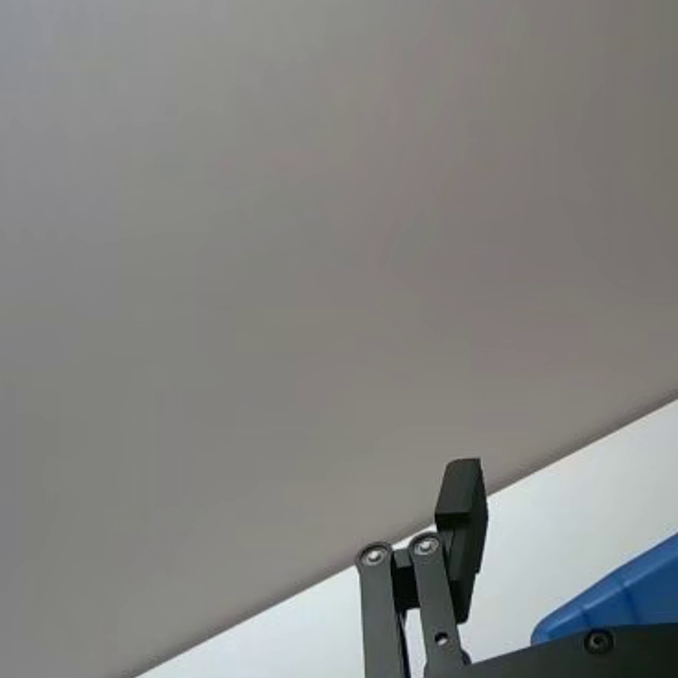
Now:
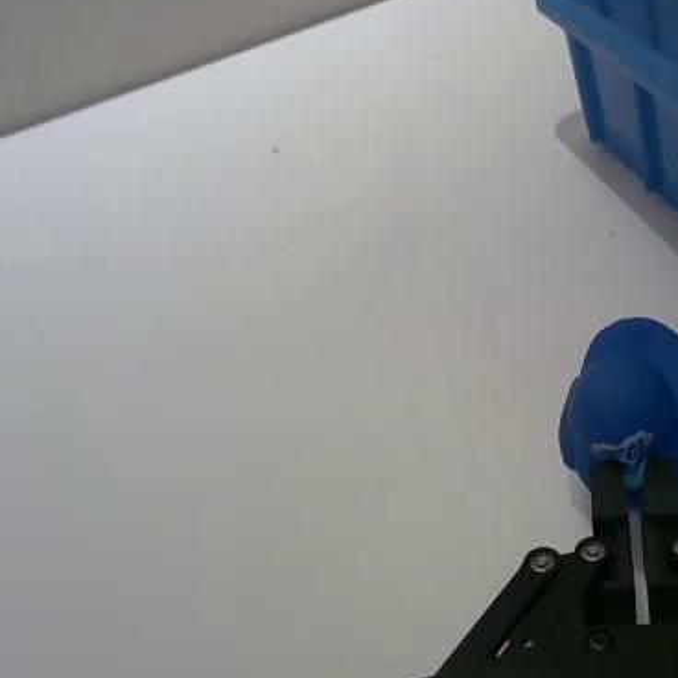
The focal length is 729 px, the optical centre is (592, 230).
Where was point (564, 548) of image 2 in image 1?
out of view
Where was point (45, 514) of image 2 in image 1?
out of view
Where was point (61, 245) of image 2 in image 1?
out of view
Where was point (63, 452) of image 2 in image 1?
out of view
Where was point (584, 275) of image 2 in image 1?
out of view
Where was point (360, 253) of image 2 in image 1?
out of view
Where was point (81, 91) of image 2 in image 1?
[178, 647]
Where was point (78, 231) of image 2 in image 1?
out of view
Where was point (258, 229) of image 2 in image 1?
out of view
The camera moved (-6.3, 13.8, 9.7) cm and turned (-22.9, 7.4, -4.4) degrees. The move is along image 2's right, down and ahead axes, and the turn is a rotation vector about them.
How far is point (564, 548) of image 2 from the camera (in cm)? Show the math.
Match in image 1: out of view, so can't triangulate
Depth ≈ 18.9 cm
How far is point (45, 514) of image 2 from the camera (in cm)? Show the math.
Match in image 1: out of view, so can't triangulate
Depth ≈ 20.3 cm
